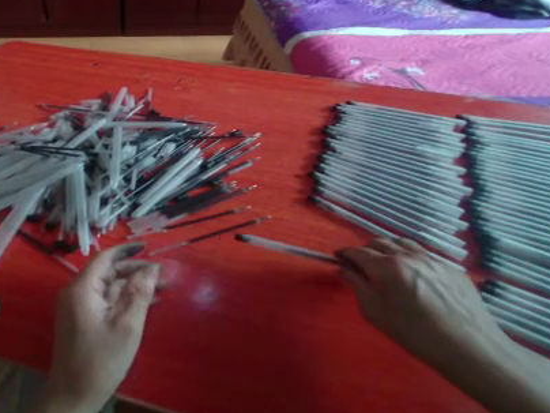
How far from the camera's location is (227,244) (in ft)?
1.363

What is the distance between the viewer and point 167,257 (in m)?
0.398

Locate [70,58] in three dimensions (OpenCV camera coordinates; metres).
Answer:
(-0.313, -0.301, 0.575)

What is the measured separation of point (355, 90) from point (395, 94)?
0.176 ft

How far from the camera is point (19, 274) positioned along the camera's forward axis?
35.0cm

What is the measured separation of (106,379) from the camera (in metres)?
0.281

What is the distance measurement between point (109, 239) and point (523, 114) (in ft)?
1.922

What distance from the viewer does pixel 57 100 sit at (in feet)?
1.637

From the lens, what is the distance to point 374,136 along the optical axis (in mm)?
557

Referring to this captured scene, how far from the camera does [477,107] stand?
65.4cm

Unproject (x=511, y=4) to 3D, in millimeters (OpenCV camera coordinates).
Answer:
(692, -793, 1345)

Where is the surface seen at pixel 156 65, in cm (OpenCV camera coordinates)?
(-17.3, -28.4, 60.0)

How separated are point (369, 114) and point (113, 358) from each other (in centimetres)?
46.8

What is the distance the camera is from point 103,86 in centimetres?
53.9

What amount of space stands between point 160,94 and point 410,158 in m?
0.322

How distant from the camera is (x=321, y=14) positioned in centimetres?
121.3
